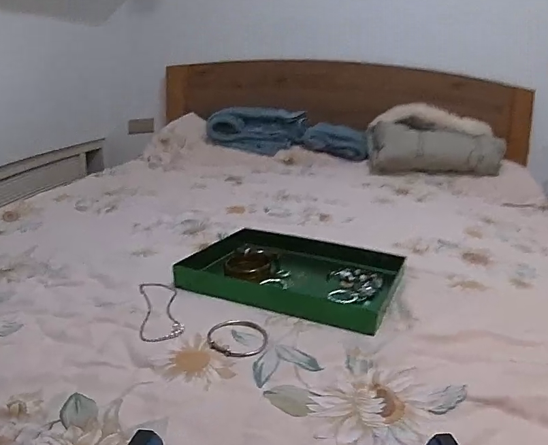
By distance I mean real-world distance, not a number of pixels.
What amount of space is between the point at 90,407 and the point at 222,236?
496mm

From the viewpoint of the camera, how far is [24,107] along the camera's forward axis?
1716mm

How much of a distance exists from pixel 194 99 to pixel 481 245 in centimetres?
172.7

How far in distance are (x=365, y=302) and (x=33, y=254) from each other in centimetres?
64.9

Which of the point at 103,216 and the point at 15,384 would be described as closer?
the point at 15,384

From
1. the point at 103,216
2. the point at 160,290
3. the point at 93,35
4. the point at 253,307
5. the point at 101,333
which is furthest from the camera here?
the point at 93,35

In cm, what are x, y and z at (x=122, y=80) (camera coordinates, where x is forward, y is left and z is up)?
(226.9, 87.0, 87.0)

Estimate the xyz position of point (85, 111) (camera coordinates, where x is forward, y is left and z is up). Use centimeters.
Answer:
(219.0, 106.0, 68.6)

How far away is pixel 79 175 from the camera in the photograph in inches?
87.09

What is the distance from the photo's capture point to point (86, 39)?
2.073 metres

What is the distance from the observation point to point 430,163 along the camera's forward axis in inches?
59.49

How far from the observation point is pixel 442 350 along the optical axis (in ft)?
1.441

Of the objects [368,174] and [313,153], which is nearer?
[368,174]

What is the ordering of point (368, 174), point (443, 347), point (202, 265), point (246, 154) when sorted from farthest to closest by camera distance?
point (246, 154), point (368, 174), point (202, 265), point (443, 347)

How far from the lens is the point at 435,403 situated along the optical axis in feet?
1.155

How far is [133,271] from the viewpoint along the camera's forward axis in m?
0.661

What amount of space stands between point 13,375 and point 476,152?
1.593 meters

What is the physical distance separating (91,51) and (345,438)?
2.458 m

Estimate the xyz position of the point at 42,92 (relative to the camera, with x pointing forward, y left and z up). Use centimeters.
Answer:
(182.3, 114.1, 72.0)

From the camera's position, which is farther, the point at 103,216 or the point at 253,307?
the point at 103,216

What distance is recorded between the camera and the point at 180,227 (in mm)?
892

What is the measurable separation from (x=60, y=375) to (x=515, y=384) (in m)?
0.498

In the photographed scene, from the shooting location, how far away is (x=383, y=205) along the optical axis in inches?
43.94
